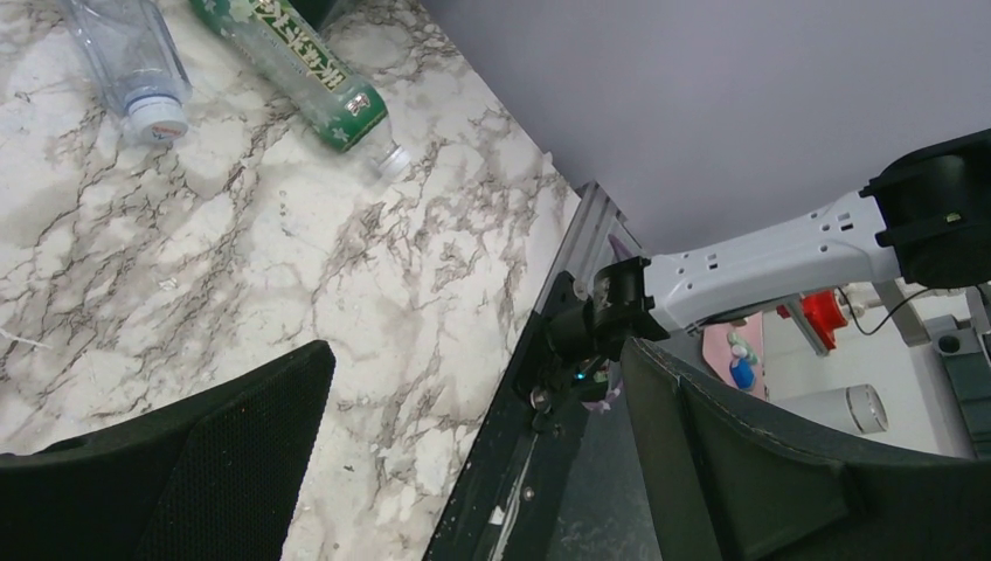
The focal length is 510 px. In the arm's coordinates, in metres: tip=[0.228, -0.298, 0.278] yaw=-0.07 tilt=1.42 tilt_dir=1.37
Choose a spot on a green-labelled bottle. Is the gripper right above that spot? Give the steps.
Green-labelled bottle: pixel (306, 67)
Going straight down, the gripper lands at: (212, 465)
Gap right in the picture ≈ -0.020 m (measured parallel to the ground, though from here the point appears right of the landing spot)
Gap up in the picture ≈ 0.308 m
Picture right, in the arm's axes = (cos(yaw), sin(yaw)) = (cos(-0.07), sin(-0.07)) = (0.998, -0.070)
Picture up, in the arm's axes = (-sin(yaw), cos(yaw)) = (0.070, 0.998)
Move = gap right × picture right + gap up × picture up = -0.020 × (0.998, -0.070) + 0.308 × (0.070, 0.998) = (0.002, 0.309) m
Goal = tip + move = (0.228, -0.298) + (0.002, 0.309) = (0.230, 0.011) m
Distance to move = √(0.002² + 0.309²) = 0.309 m
Lined up (within 0.02 m)? 0.309 ≥ 0.02, so no
